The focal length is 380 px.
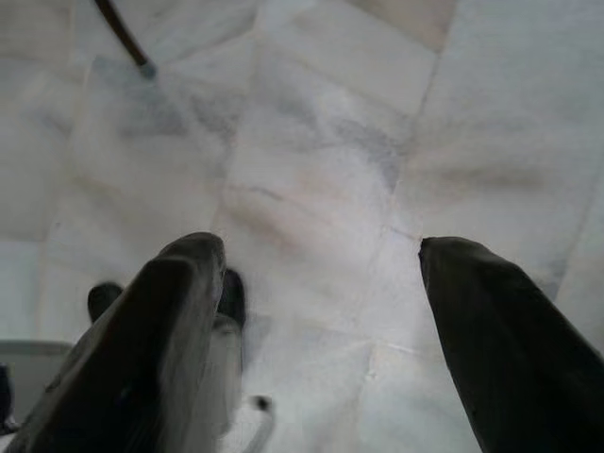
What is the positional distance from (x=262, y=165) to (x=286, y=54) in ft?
0.61

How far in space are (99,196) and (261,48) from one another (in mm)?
361

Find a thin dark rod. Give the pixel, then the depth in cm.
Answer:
[122, 35], 53.6 cm

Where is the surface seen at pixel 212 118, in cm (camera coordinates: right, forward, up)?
(-14.4, 62.5, 17.3)

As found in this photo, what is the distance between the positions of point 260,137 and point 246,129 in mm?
25

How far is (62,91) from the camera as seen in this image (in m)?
0.62

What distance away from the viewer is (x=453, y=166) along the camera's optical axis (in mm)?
632

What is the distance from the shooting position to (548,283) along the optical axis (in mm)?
641

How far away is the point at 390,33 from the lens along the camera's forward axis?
2.049 ft

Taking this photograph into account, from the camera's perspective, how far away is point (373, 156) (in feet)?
2.07

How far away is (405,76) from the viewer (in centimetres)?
62.7

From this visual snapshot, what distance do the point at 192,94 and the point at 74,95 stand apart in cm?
19.4

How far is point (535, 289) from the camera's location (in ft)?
0.23

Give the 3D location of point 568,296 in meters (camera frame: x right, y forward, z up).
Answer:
(0.456, 0.642, -0.123)

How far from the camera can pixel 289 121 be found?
62.6 cm

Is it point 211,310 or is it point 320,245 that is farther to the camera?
point 320,245
